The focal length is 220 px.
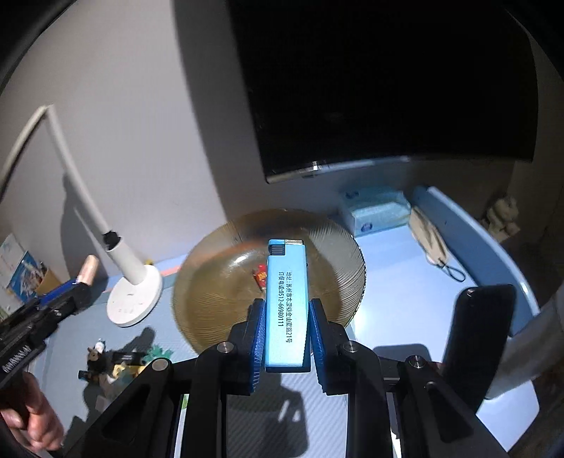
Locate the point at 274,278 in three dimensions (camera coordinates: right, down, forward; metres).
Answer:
(-0.005, 0.017, 0.122)

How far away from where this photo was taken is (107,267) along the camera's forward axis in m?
0.43

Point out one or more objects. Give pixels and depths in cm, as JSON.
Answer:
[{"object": "blue mat", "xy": [405, 292], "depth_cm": 30.6}]

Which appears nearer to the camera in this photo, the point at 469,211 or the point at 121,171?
the point at 121,171

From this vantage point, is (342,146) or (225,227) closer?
(342,146)

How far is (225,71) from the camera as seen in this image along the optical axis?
24.8 centimetres

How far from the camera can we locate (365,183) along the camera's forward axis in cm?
43.4

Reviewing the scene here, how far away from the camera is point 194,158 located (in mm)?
334

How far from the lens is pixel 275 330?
0.10 m

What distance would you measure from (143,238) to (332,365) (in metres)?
0.47

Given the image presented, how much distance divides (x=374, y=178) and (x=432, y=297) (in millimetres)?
278

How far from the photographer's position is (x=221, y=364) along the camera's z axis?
6.6cm

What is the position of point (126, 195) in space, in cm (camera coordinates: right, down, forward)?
(-31.0, -10.6, 33.7)

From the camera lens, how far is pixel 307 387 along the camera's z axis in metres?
0.23

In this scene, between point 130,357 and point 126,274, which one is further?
point 126,274

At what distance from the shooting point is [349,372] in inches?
2.63

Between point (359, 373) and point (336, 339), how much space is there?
2.2 cm

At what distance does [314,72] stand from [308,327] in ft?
0.87
